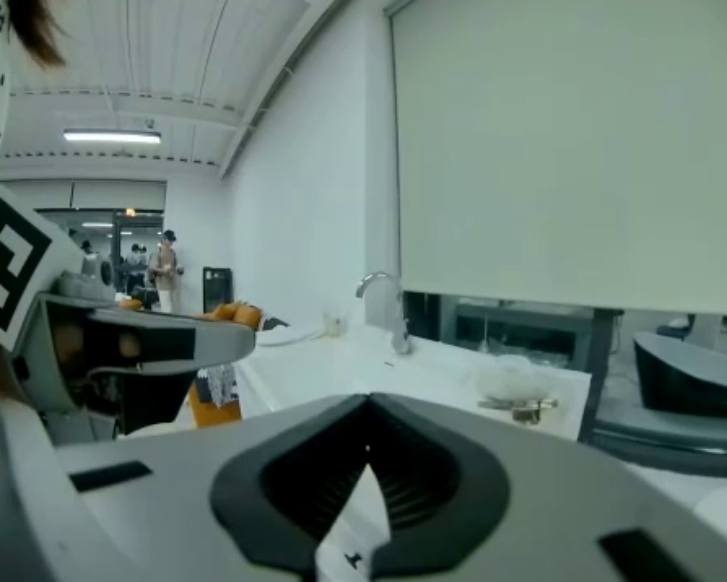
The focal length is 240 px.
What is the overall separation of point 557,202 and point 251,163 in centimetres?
280.2

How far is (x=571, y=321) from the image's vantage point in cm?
95.6

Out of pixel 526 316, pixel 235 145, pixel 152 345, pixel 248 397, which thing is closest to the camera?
pixel 152 345

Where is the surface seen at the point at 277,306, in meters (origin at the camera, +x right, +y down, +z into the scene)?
(-0.642, 0.121, 1.790)

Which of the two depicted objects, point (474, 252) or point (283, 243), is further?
point (283, 243)

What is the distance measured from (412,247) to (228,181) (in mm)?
4069

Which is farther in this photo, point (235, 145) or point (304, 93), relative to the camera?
point (235, 145)

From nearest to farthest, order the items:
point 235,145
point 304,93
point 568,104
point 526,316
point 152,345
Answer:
point 152,345
point 568,104
point 526,316
point 304,93
point 235,145

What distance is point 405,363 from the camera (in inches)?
28.11

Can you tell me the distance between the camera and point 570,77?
426 millimetres

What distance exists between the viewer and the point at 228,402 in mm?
1131

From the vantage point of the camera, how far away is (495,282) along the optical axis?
2.407ft

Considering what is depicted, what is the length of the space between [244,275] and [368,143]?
222.4 cm

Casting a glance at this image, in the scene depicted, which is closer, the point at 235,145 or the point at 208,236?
the point at 235,145

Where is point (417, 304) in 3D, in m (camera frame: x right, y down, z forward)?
(0.256, 0.068, 1.160)

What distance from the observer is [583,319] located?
91.0 centimetres

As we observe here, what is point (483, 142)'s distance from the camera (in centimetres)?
69.0

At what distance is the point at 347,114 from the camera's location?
99.1 centimetres

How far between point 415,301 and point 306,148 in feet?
3.582

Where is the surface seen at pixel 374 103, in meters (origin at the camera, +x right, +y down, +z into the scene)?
(0.045, -0.837, 0.917)

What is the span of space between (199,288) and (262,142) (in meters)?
2.726

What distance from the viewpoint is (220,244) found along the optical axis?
3776mm

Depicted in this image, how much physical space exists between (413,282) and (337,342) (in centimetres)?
39.4
